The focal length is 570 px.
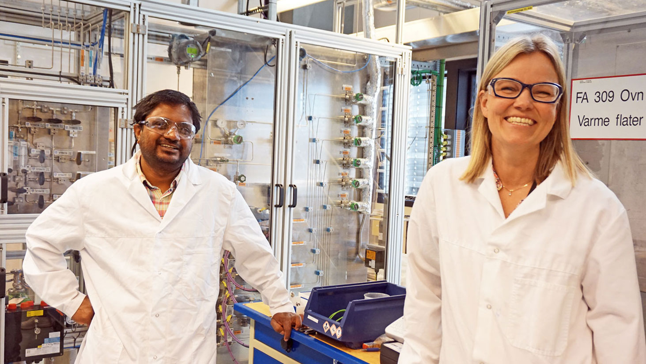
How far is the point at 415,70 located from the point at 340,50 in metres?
1.85

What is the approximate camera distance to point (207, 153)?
355 centimetres

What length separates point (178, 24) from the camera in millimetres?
3354

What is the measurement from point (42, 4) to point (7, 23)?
0.73 feet

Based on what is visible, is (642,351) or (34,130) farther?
(34,130)

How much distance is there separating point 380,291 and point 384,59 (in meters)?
2.38

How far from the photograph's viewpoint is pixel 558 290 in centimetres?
117

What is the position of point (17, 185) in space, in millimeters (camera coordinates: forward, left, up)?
(2932, 1564, -16)

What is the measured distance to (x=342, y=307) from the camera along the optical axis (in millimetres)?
2189

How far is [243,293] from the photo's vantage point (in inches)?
146

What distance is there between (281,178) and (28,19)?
5.54 feet

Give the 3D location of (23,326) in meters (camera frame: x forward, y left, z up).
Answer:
(2.98, 1.55, -0.75)

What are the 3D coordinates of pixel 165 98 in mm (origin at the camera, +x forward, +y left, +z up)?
(1966, 540, 286)

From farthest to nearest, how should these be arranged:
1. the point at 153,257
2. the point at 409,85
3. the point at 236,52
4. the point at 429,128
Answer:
the point at 429,128
the point at 409,85
the point at 236,52
the point at 153,257

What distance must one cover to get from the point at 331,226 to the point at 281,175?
62 centimetres

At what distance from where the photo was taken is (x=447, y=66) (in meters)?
6.09

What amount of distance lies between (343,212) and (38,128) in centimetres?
208

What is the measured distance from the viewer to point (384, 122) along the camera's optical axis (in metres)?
4.28

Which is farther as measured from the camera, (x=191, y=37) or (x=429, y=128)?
(x=429, y=128)

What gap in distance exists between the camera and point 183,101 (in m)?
2.00

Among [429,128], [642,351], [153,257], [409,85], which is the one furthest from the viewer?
[429,128]

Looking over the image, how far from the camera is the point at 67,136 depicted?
3.05 m

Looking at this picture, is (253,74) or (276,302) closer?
(276,302)
